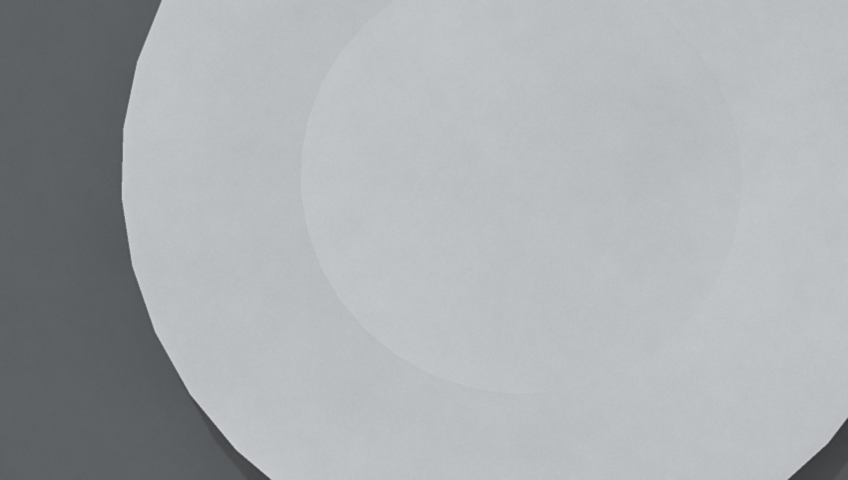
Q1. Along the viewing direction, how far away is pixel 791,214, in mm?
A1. 379

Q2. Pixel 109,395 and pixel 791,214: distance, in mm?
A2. 180

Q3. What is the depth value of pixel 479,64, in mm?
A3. 391

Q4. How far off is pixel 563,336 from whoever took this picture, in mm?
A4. 379

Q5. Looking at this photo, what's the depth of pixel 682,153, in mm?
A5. 387

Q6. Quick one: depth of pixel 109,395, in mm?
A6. 381

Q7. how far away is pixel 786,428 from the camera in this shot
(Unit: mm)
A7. 360

